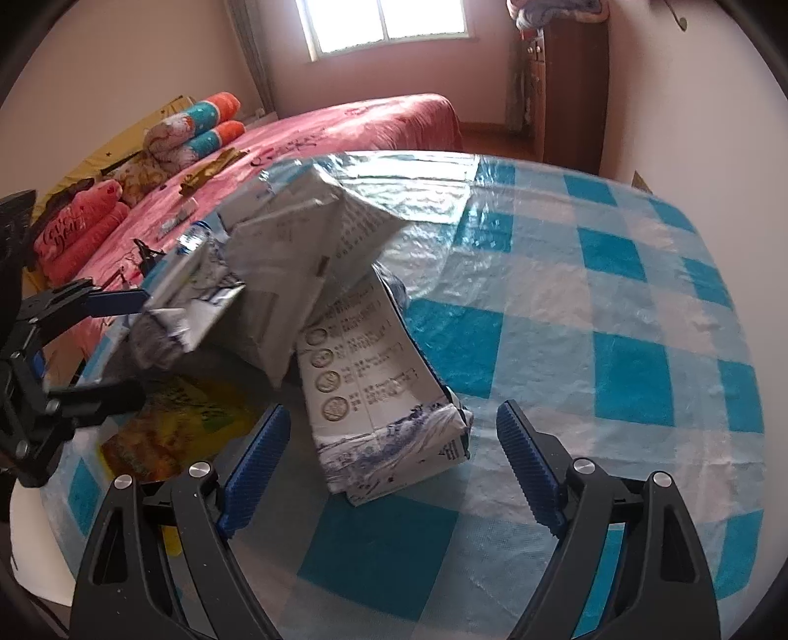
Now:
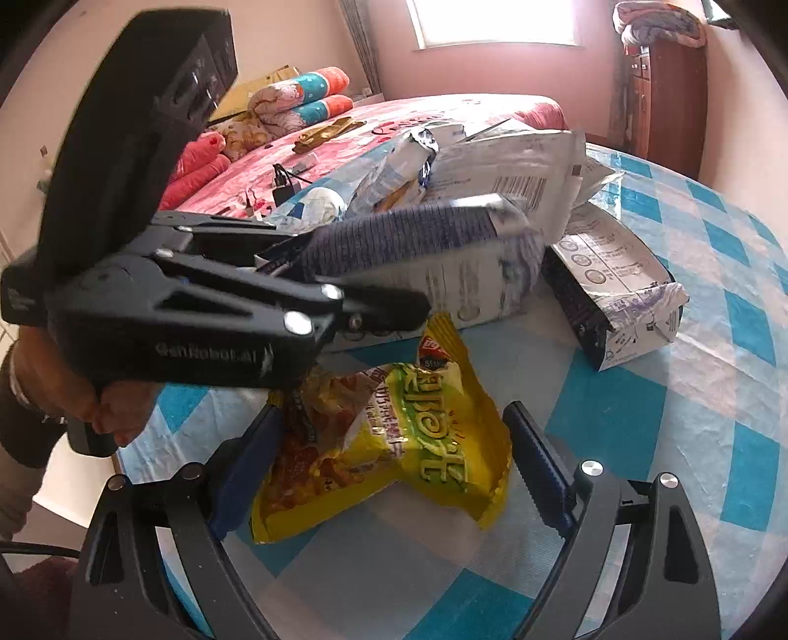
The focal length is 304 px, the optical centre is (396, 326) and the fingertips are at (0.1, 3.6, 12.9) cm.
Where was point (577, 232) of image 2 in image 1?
[342, 328]
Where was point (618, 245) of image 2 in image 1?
[385, 346]
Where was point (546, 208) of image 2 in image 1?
[274, 333]
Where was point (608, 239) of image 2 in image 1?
[376, 336]
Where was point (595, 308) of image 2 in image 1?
[322, 458]
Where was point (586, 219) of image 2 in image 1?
[362, 302]
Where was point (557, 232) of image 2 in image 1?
[281, 370]
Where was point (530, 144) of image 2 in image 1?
[282, 232]
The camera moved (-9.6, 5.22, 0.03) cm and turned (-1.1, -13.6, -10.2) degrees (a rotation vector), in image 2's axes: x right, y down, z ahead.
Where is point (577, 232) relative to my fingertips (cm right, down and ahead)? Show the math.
Match in image 1: (342, 328)
Lens distortion: too large to triangulate
Estimated depth ≈ 14.7 cm
Right of the camera ≈ 10.4 cm
Down from the camera ≈ -5.4 cm
From the fingertips = (right, down, depth) − fingertips = (10.4, -5.4, 14.7) − (0.1, 3.6, 12.9) = (10.3, -9.0, 1.8) cm
Between the fingers? no
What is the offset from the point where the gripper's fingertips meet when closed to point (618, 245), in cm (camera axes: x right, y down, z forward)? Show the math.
Match in image 1: (385, 346)
Lens distortion: too large to triangulate
Estimated depth ≈ 12.8 cm
Right of the camera ≈ 12.0 cm
Down from the camera ≈ -4.3 cm
From the fingertips = (right, down, depth) − fingertips = (12.0, -4.3, 12.8) − (0.1, 3.6, 12.9) = (11.9, -7.9, -0.1) cm
Between the fingers? no
